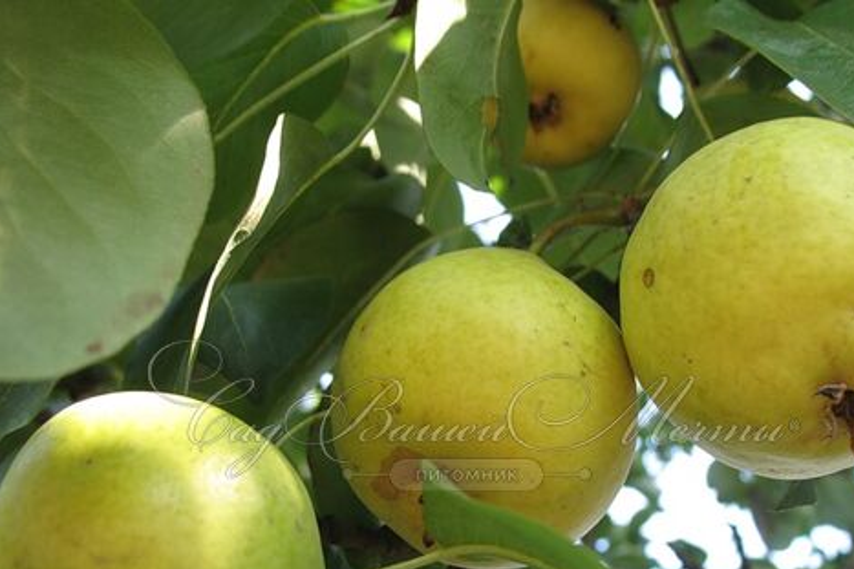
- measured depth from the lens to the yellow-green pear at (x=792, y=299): 35.5 cm
